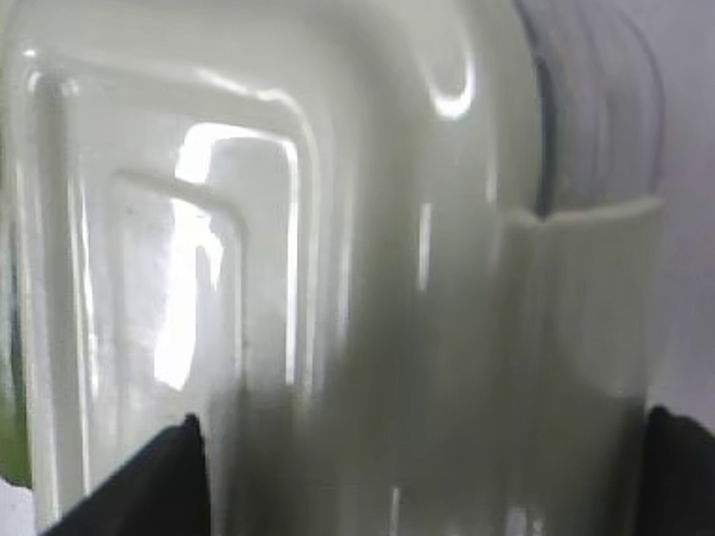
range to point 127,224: 13 centimetres
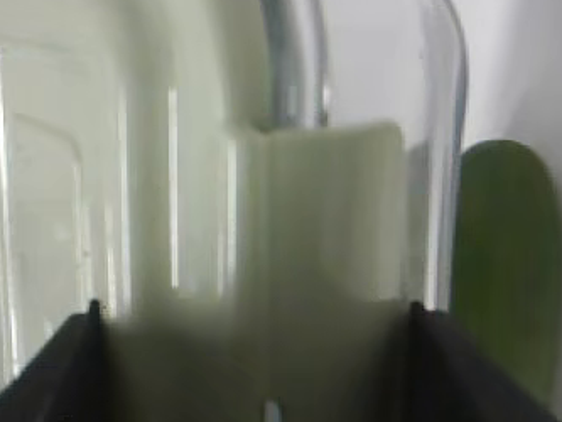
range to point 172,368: 10 centimetres
